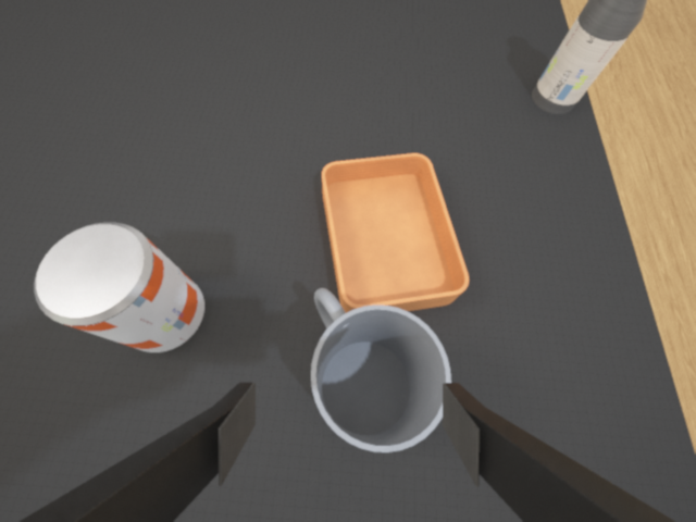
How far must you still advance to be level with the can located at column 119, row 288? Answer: Something like 8.9 centimeters.
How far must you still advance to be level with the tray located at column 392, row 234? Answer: Something like 23.6 centimeters.
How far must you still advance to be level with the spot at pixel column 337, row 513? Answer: Something like 13.4 centimeters.
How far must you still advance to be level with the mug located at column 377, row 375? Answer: Something like 17.4 centimeters.
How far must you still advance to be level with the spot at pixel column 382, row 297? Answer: Something like 20.6 centimeters.
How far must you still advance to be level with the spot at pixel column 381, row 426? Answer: Something like 15.7 centimeters.
